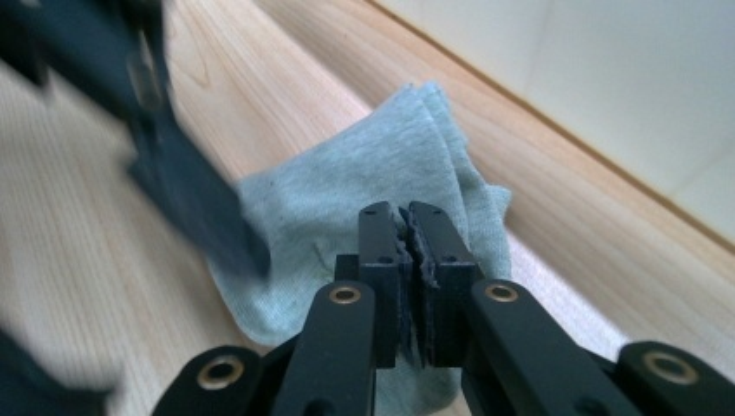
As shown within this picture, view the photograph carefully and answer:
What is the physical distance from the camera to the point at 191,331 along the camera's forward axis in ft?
0.41

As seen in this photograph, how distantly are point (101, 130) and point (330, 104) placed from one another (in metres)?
0.11

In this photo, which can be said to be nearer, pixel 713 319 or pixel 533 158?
pixel 713 319

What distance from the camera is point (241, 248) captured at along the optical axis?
7.6cm

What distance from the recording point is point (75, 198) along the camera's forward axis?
0.16 meters

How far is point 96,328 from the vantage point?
0.428 ft

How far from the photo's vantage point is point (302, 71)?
0.578 feet

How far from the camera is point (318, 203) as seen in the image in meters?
0.10

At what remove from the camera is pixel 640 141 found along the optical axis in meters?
0.11

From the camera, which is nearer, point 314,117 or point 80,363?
point 80,363

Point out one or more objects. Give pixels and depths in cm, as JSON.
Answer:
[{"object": "pale blue-green cloth", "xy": [382, 174], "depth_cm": 10.0}]

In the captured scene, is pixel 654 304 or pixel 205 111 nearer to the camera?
pixel 654 304

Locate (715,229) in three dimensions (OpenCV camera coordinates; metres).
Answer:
(0.104, 0.007, 0.112)

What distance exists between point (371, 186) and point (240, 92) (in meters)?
0.11

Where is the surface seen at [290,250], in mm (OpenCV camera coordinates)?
(-21, 12, 102)

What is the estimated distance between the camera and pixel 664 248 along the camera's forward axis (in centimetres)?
11.7

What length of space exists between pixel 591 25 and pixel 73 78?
12.5 centimetres

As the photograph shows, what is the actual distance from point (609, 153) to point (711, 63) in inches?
1.75
